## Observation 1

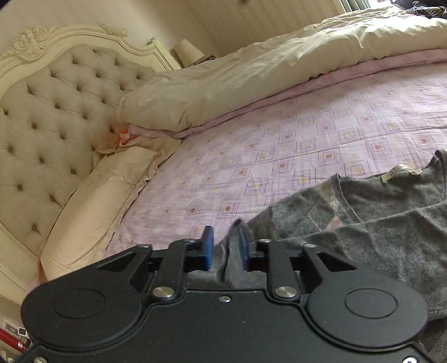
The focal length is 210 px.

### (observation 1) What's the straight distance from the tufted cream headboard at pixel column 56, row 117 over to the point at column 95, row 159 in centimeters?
29.0 centimetres

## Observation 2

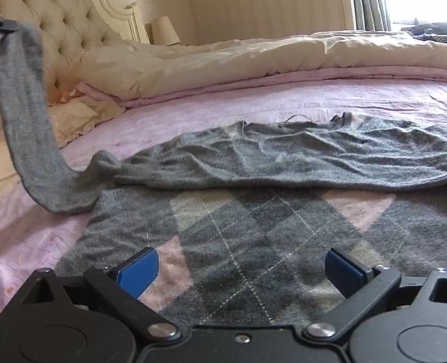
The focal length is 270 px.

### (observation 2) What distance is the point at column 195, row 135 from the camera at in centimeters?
40.6 centimetres

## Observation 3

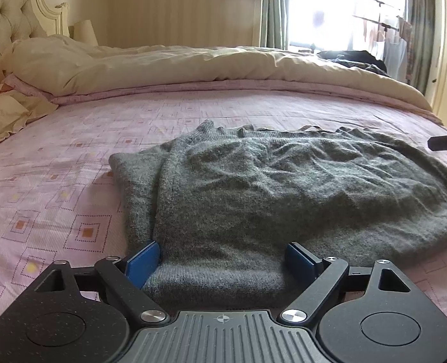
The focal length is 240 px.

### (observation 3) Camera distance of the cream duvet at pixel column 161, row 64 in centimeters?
55.9 centimetres

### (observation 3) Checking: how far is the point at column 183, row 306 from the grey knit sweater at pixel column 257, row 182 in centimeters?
11.0 centimetres

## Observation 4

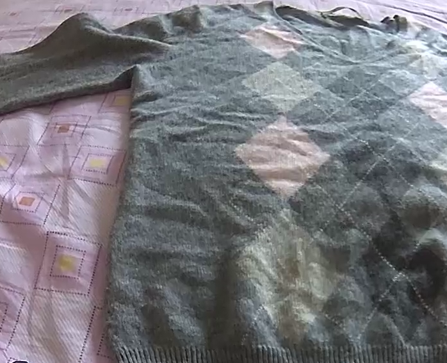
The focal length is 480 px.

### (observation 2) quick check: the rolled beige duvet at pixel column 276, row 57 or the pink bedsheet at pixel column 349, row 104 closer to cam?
the pink bedsheet

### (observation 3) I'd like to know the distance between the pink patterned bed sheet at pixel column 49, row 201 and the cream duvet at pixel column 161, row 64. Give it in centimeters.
49.8 centimetres

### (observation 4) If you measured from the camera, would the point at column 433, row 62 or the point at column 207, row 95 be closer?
the point at column 207, row 95

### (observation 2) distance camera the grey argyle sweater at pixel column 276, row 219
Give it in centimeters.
20.5 centimetres

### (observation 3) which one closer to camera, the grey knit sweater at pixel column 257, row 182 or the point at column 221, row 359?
the point at column 221, row 359

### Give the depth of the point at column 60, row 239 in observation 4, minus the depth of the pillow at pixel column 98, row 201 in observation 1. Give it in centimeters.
-26.7 centimetres

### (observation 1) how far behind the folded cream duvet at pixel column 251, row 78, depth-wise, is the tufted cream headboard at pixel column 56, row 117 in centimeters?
15.6 centimetres

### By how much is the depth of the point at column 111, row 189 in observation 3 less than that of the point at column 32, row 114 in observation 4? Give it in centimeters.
16.4 centimetres

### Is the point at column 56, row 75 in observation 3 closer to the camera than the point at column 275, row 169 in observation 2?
nope

